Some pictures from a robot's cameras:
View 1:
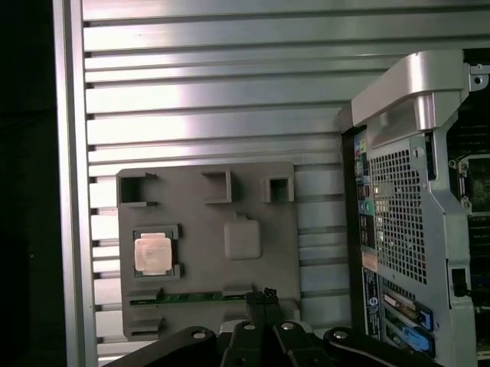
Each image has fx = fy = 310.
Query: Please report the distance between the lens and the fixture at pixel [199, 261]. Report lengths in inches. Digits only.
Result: 14.6
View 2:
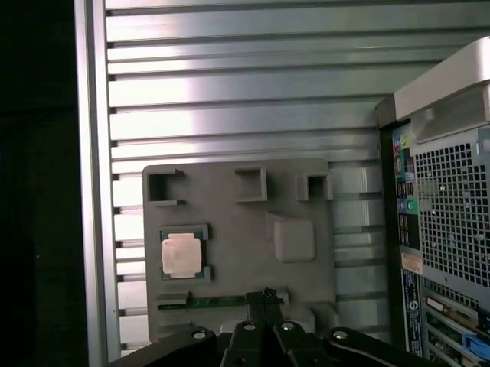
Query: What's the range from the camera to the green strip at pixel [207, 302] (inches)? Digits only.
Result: 13.2
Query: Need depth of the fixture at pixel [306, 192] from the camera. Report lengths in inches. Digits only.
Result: 12.4
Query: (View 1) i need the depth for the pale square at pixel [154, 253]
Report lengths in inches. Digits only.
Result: 14.0
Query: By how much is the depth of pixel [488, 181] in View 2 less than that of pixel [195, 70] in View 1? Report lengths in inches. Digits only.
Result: 6.6
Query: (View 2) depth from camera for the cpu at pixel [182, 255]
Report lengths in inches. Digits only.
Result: 13.2
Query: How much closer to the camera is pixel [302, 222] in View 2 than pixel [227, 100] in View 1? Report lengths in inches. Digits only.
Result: 6.6
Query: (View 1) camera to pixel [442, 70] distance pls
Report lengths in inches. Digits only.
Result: 8.5
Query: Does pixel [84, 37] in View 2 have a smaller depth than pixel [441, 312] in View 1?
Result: no
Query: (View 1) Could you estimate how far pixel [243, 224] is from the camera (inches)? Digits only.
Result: 9.3
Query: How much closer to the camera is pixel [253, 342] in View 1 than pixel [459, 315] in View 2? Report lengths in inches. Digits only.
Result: 6.7
